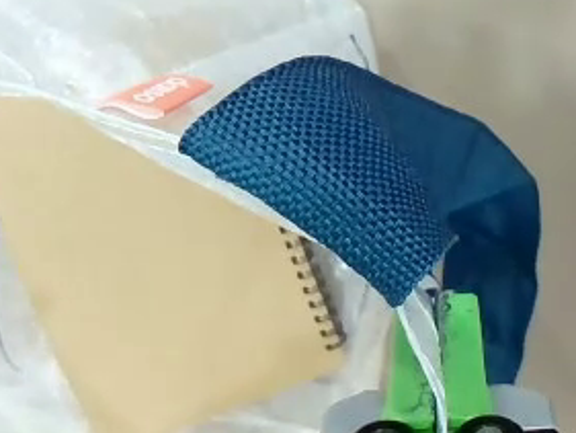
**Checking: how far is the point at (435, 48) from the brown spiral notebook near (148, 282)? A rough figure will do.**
The Euclidean distance from the point at (435, 48) to the brown spiral notebook near (148, 282) measures 7 in.

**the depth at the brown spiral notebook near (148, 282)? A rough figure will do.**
The camera's distance to the brown spiral notebook near (148, 282) comes out to 15 in.

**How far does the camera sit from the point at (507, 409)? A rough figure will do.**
From where the picture was taken, the point at (507, 409) is about 4 in away.

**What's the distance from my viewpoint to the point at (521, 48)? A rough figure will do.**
The camera's distance to the point at (521, 48) comes out to 14 in.

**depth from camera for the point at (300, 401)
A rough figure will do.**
From the look of it, the point at (300, 401) is 15 in from the camera.

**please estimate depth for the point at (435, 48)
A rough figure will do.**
Looking through the camera, the point at (435, 48) is about 14 in away.

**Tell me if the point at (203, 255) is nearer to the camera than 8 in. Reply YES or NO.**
NO.

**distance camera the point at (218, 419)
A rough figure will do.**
From the lens, the point at (218, 419) is about 15 in away.

